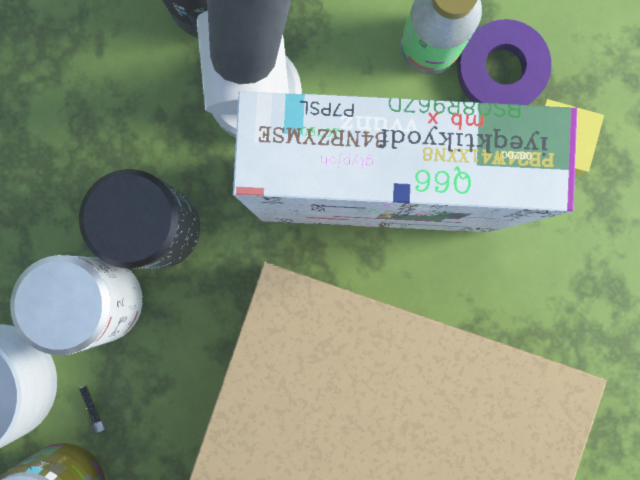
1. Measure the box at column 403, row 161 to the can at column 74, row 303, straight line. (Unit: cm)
25.5 centimeters
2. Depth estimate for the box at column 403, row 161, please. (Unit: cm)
49.1 centimeters
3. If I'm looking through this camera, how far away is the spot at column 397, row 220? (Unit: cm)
64.5 centimeters
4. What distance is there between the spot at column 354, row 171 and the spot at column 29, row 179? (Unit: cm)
35.4 centimeters
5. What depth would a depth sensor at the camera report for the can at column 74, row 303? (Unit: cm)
61.8 centimeters
